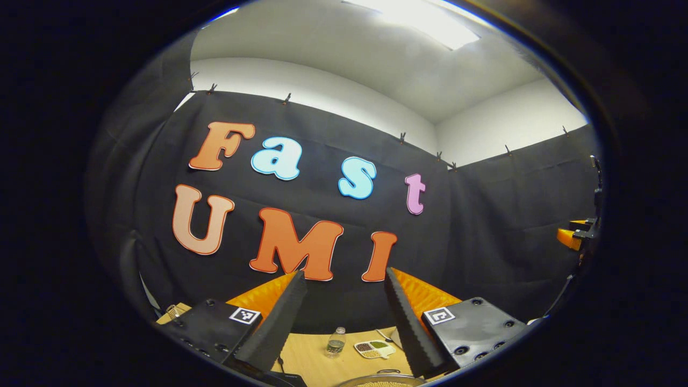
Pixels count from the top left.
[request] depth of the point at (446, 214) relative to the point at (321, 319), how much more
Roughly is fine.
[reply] 0.58 metres
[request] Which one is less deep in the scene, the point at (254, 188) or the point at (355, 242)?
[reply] the point at (254, 188)
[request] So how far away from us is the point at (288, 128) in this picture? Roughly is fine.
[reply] 0.77 metres
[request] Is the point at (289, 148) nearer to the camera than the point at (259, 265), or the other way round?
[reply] the point at (259, 265)
